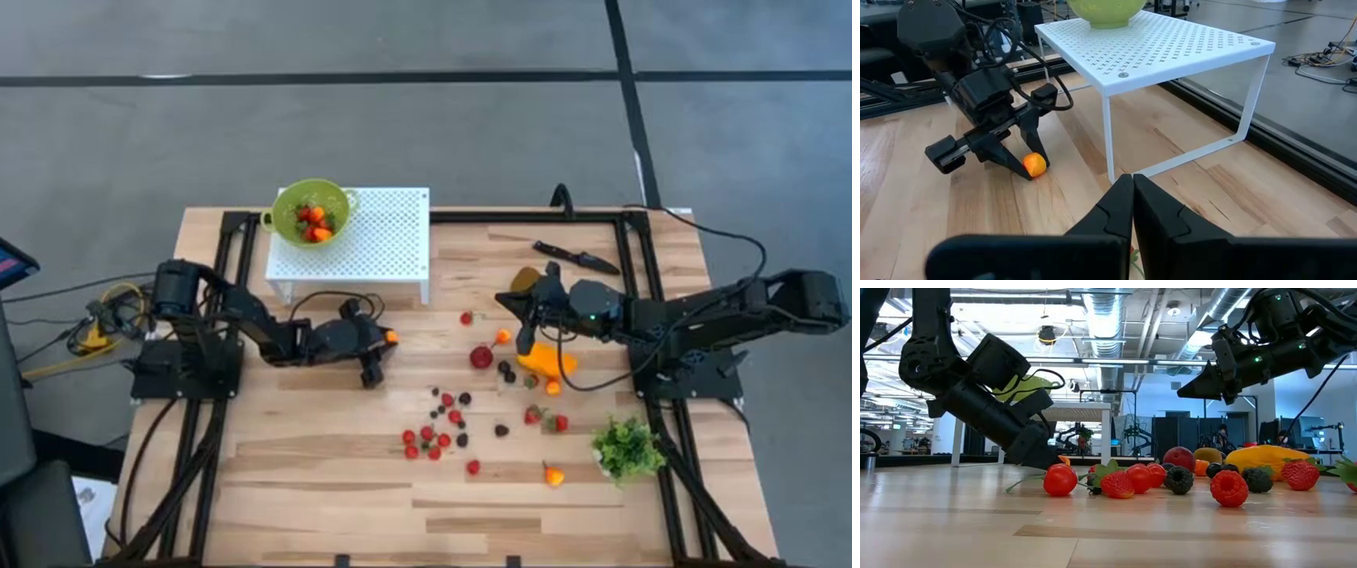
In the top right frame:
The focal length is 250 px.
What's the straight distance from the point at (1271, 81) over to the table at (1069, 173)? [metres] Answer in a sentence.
Measured in 3D, the distance from the point at (1271, 81) to the table at (1069, 173) is 2.920 m.
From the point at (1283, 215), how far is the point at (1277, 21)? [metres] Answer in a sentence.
The point at (1277, 21) lies at a distance from the point at (1283, 215) of about 5.095 m.
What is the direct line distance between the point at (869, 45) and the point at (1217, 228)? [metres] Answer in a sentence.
The actual distance between the point at (869, 45) and the point at (1217, 228) is close to 0.937 m.
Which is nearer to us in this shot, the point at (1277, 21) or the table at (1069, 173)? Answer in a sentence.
Between the table at (1069, 173) and the point at (1277, 21), the nearer to the camera turns out to be the table at (1069, 173).
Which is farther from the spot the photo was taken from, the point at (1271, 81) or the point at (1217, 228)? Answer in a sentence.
Comparing how far the point at (1271, 81) and the point at (1217, 228) are from the camera, the farther is the point at (1271, 81).
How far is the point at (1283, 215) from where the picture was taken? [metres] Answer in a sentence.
In camera coordinates, the point at (1283, 215) has a depth of 0.264 m.
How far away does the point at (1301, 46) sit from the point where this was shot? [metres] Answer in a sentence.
The point at (1301, 46) is at a depth of 3.222 m.
